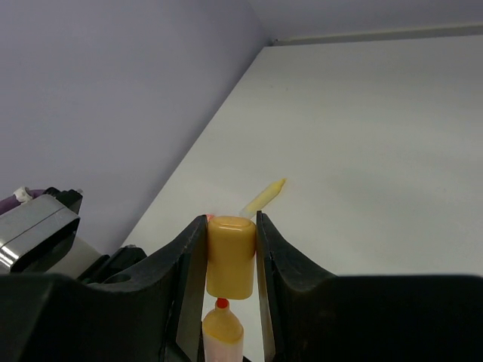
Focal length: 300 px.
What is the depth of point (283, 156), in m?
0.553
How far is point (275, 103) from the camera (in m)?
0.647
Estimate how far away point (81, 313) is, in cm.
3.8
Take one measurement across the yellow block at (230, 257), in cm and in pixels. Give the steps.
Physical size ≈ 4.1 cm
Edge pixels: (230, 298), (232, 216)
Size in pixels = √((232 − 230)² + (298 − 216)²) = 82 px
